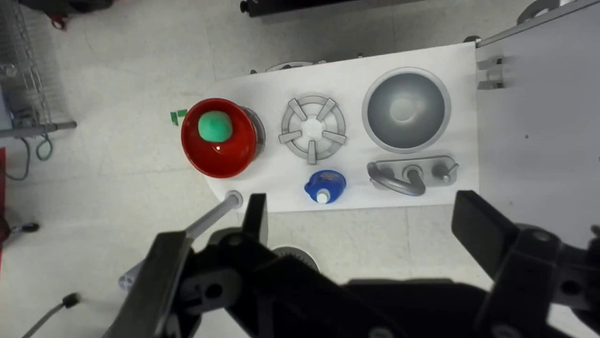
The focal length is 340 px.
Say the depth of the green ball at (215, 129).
67.3 centimetres.
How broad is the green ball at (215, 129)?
6.5 centimetres.
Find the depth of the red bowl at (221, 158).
74.0 centimetres.
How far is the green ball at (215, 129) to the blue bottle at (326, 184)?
24.1 centimetres.
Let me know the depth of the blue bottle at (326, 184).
62.6 centimetres.
